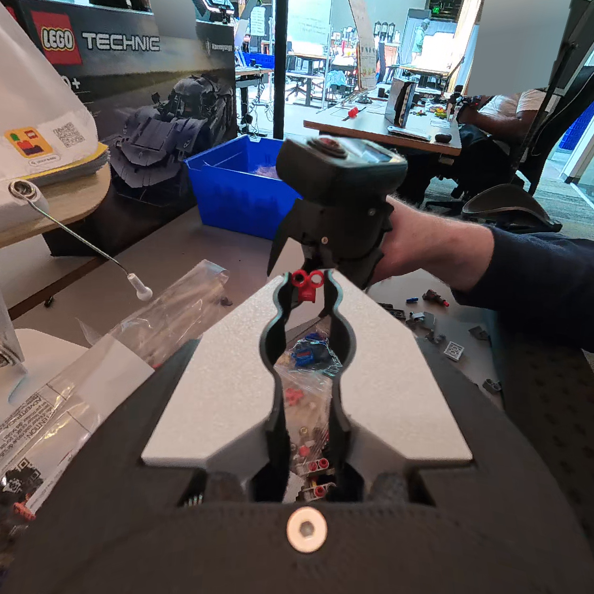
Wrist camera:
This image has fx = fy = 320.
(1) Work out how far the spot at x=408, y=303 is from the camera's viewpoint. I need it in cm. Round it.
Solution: Around 42 cm
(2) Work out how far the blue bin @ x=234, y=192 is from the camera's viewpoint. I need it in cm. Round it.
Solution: Around 49 cm
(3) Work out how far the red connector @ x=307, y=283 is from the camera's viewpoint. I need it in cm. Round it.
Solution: Around 14 cm
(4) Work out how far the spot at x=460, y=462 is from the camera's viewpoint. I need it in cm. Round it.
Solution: Around 6 cm
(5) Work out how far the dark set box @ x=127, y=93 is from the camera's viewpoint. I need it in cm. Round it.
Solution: Around 42 cm
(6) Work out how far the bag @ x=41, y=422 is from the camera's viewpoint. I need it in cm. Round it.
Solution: Around 22 cm
